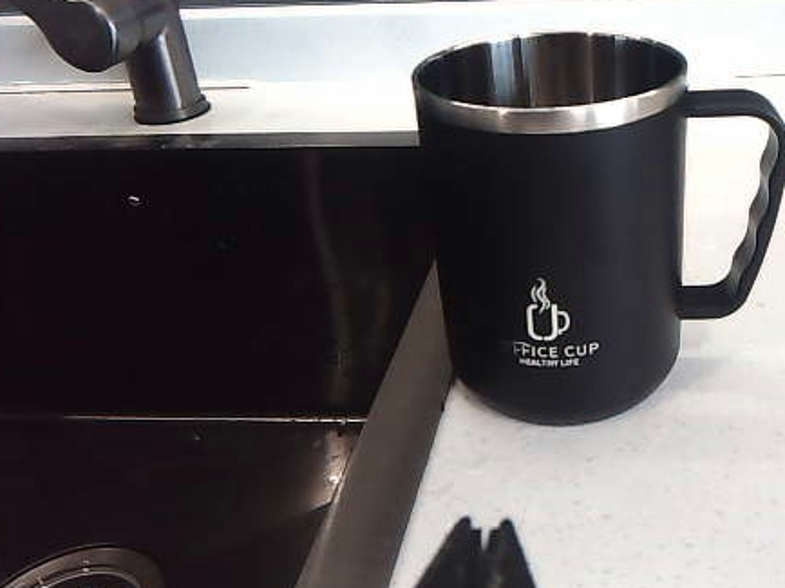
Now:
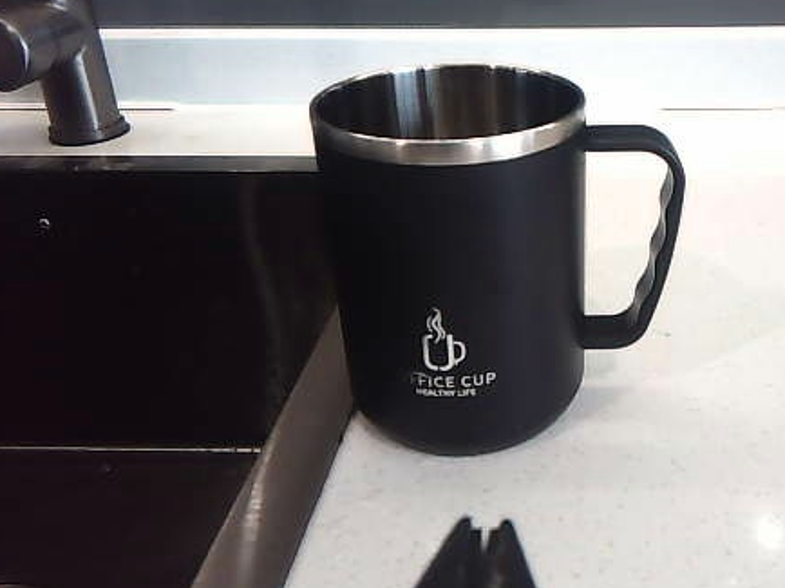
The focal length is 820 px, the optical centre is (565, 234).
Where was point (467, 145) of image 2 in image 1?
[570, 113]
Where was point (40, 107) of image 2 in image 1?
[126, 88]
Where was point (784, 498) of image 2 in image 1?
out of view
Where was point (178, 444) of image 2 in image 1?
[264, 414]
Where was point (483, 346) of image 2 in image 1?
[587, 316]
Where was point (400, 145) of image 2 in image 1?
[502, 114]
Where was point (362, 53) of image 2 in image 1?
[433, 27]
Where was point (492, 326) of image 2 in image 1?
[596, 296]
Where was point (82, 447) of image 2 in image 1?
[174, 417]
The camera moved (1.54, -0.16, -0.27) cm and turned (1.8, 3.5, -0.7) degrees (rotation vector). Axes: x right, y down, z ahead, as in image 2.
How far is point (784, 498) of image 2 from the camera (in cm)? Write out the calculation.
Match in image 1: out of view, so can't triangulate
Estimated depth ≈ 25.0 cm
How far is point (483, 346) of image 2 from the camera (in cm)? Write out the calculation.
Match in image 1: (587, 316)
Lens distortion: small
Corrected for the turn = (587, 316) rotated by (-1.8, -3.5, 0.7) degrees = (536, 342)
Disparity in x = 536 − 483 = 53 px
Pixels from centre = 536 − 565 = -29 px
Depth = (focal length × move right − pixels from centre × move ahead) ÷ disparity = (820 × 1.54 − (-29) × (-0.27)) ÷ 53 = (1262.8 − 7.83) ÷ 53 = 1254.97 ÷ 53 = 23.7 cm
